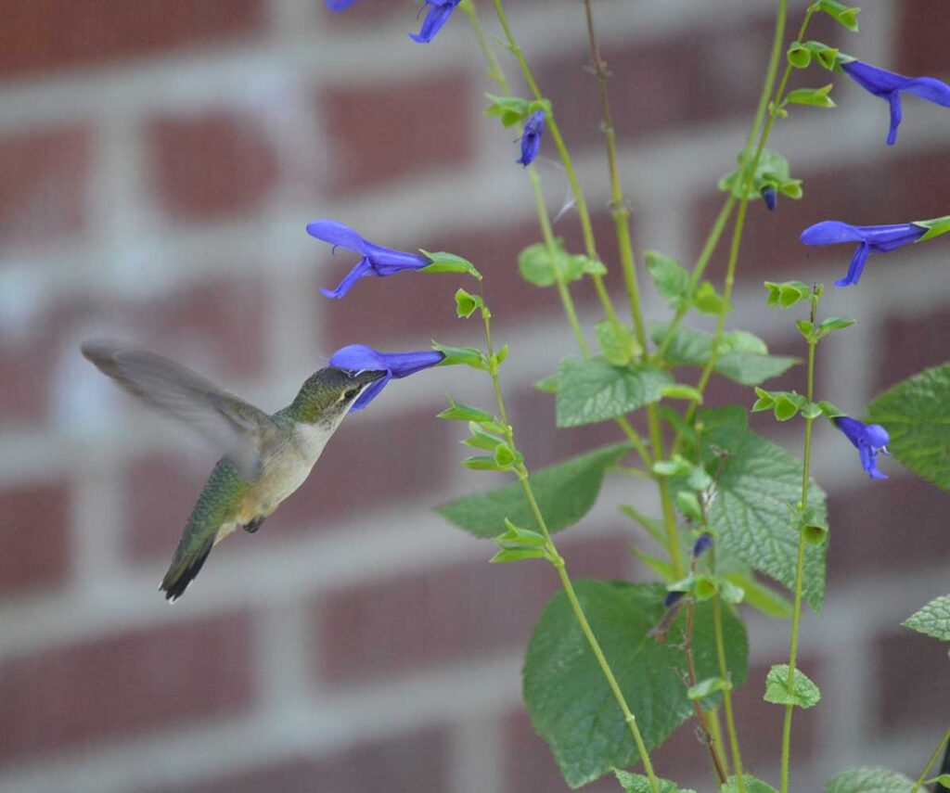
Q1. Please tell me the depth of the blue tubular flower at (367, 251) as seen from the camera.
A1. Approx. 57.5 cm

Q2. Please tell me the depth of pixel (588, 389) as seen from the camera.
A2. Approx. 62.6 cm

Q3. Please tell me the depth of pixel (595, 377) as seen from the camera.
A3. Approx. 63.3 cm

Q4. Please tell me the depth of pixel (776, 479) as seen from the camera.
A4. Approx. 63.0 cm

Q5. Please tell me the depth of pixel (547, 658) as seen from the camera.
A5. Approx. 63.9 cm

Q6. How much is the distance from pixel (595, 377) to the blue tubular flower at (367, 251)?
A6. Approx. 9.5 cm

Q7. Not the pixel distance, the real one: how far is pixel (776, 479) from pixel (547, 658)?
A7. Approx. 9.1 cm

